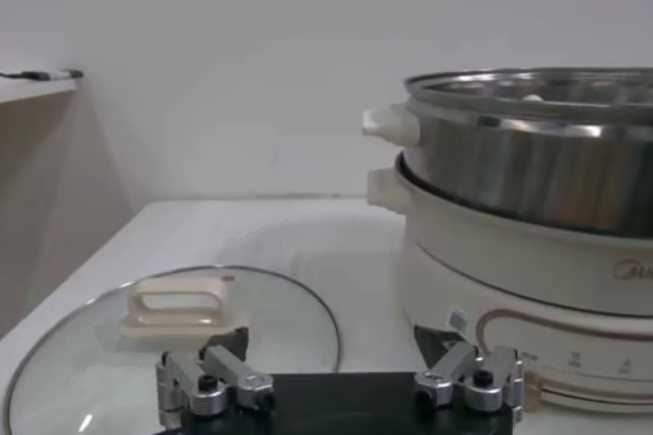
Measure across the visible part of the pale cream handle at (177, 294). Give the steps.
Real size ≈ 4.5 cm
Endpoints: (177, 277), (177, 325)
Size in pixels = 325 − 277 = 48 px
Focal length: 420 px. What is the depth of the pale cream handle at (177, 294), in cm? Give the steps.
Distance = focal length × real size / size in pixels = 420 × 4.5 / 48 = 39.4 cm
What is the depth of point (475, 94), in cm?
44.4
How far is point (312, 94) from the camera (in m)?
0.688
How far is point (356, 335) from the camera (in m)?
0.418
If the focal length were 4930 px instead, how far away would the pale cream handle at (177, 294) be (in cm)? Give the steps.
Distance = focal length × real size / size in pixels = 4930 × 4.5 / 48 = 462.2 cm
